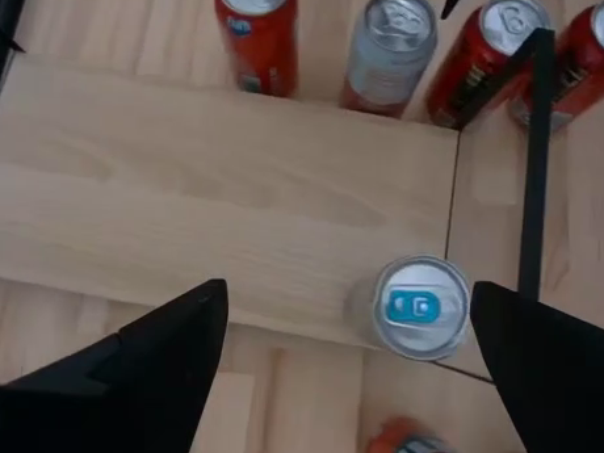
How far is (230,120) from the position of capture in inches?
14.87

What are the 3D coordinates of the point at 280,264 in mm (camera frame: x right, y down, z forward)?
(-17, 31, 347)

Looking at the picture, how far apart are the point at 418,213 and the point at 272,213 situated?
123mm

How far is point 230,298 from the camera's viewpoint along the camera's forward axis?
13.41 inches

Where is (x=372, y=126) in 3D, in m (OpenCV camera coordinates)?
(0.062, -0.088, 0.374)

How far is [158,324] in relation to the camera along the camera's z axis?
0.08 m

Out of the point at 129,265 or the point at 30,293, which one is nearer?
the point at 129,265

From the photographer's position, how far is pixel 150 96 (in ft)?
1.26

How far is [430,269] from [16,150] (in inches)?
14.11

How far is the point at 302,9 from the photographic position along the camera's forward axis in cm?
45.6

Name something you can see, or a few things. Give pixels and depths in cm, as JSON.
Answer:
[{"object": "blue can", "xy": [420, 307], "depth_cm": 20.6}, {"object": "shelf board", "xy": [194, 185], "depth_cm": 36.3}]

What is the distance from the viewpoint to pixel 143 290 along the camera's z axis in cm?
34.2

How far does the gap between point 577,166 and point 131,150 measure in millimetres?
423

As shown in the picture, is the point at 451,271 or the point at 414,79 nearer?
the point at 451,271

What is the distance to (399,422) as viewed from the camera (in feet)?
1.18

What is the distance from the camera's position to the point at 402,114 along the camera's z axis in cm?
42.2

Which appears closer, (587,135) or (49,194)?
(49,194)

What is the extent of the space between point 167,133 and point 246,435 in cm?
26.7
